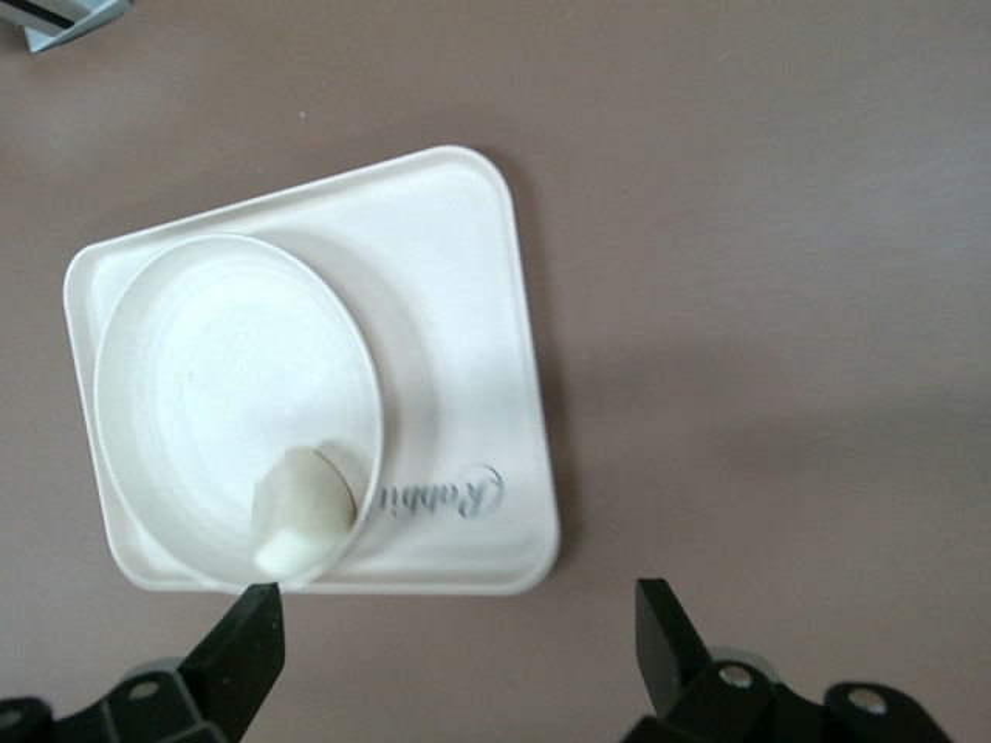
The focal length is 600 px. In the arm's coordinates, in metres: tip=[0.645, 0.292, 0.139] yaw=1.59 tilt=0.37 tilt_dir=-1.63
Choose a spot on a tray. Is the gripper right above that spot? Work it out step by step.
Tray: pixel (466, 373)
Spot straight below the gripper: (576, 471)
Error right in the picture ~ -0.054 m
Error up in the picture ~ 0.047 m
Picture right, in the arm's axes = (cos(yaw), sin(yaw)) = (cos(1.59), sin(1.59)) = (-0.019, 1.000)
Picture up, in the arm's axes = (-sin(yaw), cos(yaw)) = (-1.000, -0.019)
Move = error right * picture right + error up * picture up = -0.054 * (-0.019, 1.000) + 0.047 * (-1.000, -0.019) = (-0.046, -0.055) m
Target = tip + move = (0.645, 0.292) + (-0.046, -0.055) = (0.599, 0.237) m
Distance to move = sqrt((-0.046)**2 + (-0.055)**2) = 0.072 m
Lined up (within 0.02 m)? 0.072 >= 0.02, so no
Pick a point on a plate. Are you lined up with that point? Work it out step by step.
Plate: pixel (203, 389)
Spot straight below the gripper: (576, 471)
Error right in the picture ~ -0.224 m
Error up in the picture ~ 0.035 m
Picture right, in the arm's axes = (cos(yaw), sin(yaw)) = (cos(1.59), sin(1.59)) = (-0.019, 1.000)
Picture up, in the arm's axes = (-sin(yaw), cos(yaw)) = (-1.000, -0.019)
Move = error right * picture right + error up * picture up = -0.224 * (-0.019, 1.000) + 0.035 * (-1.000, -0.019) = (-0.031, -0.225) m
Target = tip + move = (0.645, 0.292) + (-0.031, -0.225) = (0.614, 0.067) m
Distance to move = sqrt((-0.031)**2 + (-0.225)**2) = 0.227 m
Lined up (within 0.02 m)? 0.227 >= 0.02, so no
